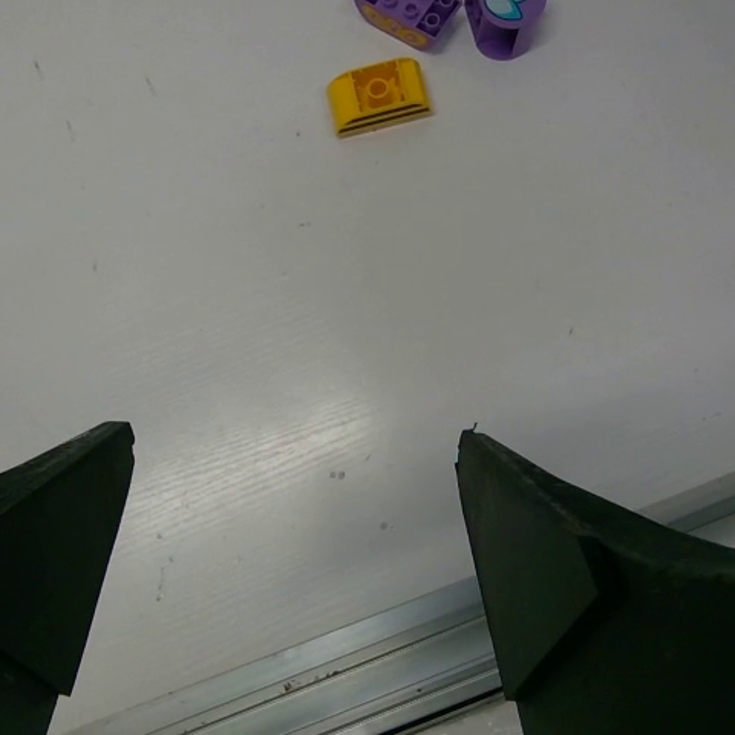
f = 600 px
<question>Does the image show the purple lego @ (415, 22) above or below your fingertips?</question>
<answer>Above.</answer>
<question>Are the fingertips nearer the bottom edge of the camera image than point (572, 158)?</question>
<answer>Yes.</answer>
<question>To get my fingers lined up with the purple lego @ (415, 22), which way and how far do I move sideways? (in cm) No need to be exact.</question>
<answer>7 cm to the right.</answer>
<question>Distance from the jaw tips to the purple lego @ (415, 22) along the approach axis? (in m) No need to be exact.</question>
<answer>0.33 m.</answer>
